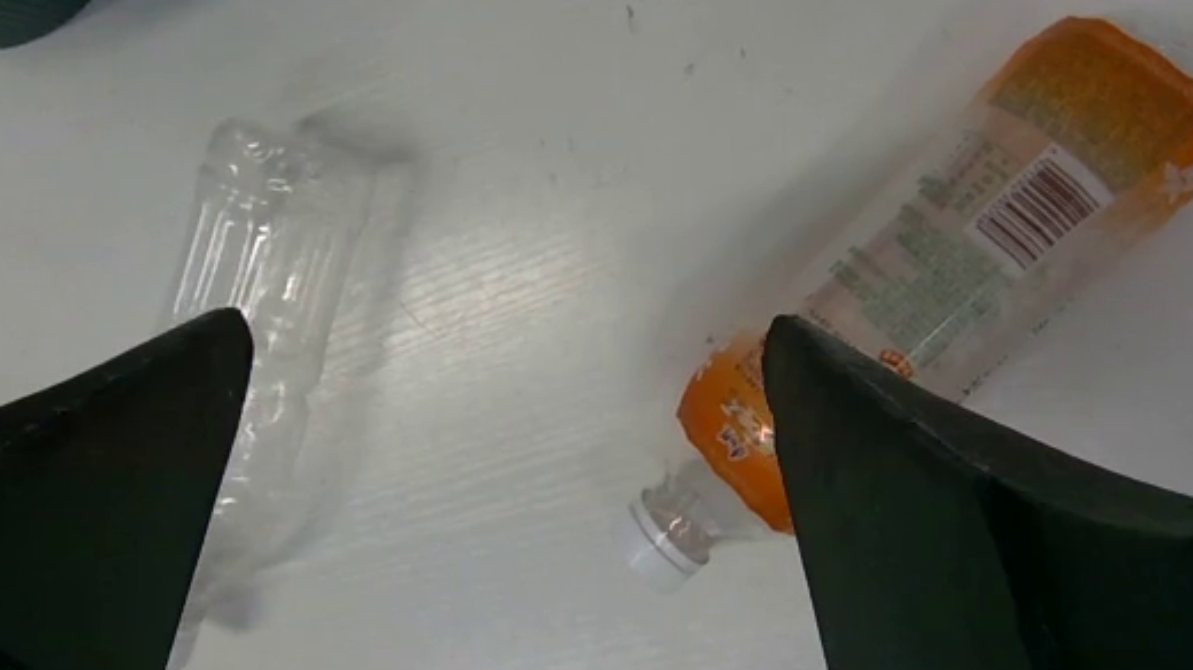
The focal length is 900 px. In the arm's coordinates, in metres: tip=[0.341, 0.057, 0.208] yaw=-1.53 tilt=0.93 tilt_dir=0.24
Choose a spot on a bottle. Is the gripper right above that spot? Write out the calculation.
Bottle: pixel (1090, 141)
Going straight down, the gripper lands at: (659, 290)
Error right in the image ≈ 0.127 m
Error up in the image ≈ 0.045 m
Image right, in the arm's axes = (cos(yaw), sin(yaw)) = (cos(-1.53), sin(-1.53)) = (0.041, -0.999)
Image up, in the arm's axes = (-sin(yaw), cos(yaw)) = (0.999, 0.041)
Move = error right × image right + error up × image up = 0.127 × (0.041, -0.999) + 0.045 × (0.999, 0.041) = (0.050, -0.125) m
Target = tip + move = (0.341, 0.057) + (0.050, -0.125) = (0.391, -0.068) m
Distance to move = √(0.050² + (-0.125)²) = 0.135 m
Lined up (within 0.02 m)? 0.135 ≥ 0.02, so no
